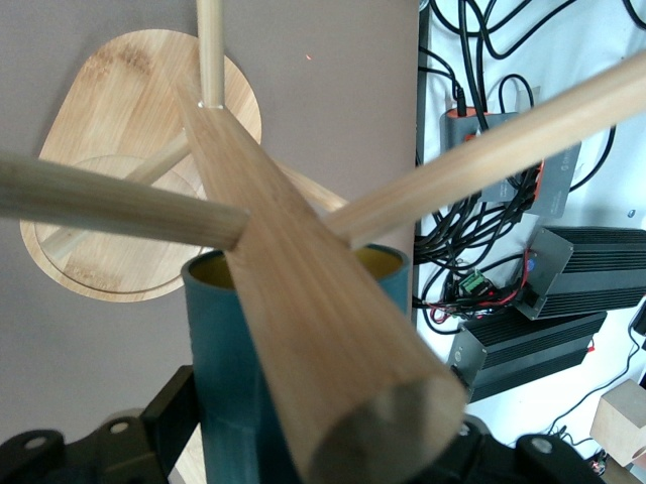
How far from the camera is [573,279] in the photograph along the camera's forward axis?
517mm

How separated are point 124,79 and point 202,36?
65 millimetres

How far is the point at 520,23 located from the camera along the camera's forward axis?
1.197 ft

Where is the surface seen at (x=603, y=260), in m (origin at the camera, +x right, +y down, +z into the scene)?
(0.371, 0.019, 0.520)

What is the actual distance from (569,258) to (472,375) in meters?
0.207

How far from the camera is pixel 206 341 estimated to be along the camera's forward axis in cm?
11.2

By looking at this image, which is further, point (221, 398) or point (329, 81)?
point (329, 81)

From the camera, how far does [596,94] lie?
69mm

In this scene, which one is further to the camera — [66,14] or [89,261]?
[89,261]

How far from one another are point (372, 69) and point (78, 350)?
35.6cm

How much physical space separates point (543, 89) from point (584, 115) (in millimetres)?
415

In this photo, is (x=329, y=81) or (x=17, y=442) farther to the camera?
(x=329, y=81)

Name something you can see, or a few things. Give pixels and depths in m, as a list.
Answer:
- cup [217,342]: 0.108 m

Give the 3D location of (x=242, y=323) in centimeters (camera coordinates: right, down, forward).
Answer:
(-2.2, 2.0, 10.3)

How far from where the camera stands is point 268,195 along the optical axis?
0.351 feet

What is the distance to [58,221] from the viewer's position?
0.064m

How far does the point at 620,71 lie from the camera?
2.72 inches

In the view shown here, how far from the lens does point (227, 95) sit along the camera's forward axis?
281 mm
